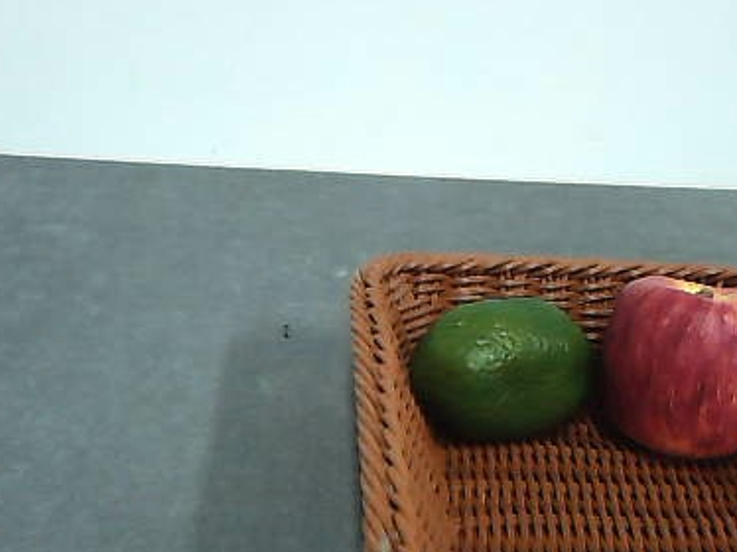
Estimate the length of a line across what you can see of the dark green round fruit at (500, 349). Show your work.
True size ≈ 5.8 cm
Edges: (498, 298), (505, 442)
Size in pixels = √((505 - 498)² + (442 - 298)²) = 144 px
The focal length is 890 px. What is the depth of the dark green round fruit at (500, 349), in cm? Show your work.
Distance from the camera = focal length · true size / size in pixels = 890 · 5.8 / 144 = 35.8 cm
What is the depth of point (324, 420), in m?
0.40
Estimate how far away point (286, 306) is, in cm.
50.3
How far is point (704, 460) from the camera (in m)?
0.38
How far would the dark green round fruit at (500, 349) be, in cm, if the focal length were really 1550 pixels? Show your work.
Distance from the camera = focal length · true size / size in pixels = 1550 · 5.8 / 144 = 62.4 cm
